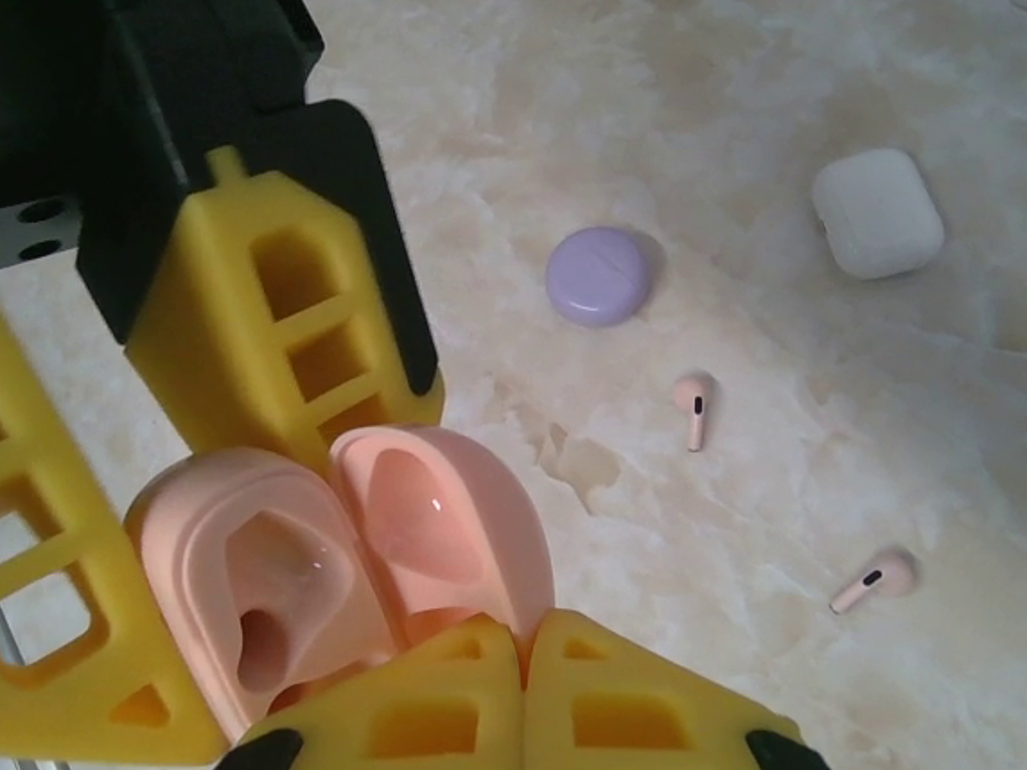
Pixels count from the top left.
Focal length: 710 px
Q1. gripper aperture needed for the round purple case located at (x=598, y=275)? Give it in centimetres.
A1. 5.1

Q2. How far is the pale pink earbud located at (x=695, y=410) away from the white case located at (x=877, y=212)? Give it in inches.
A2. 4.6

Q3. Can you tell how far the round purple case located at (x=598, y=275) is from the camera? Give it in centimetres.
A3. 32.8

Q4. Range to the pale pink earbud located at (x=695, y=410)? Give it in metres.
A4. 0.305

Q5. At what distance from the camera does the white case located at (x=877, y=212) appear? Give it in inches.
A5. 12.0

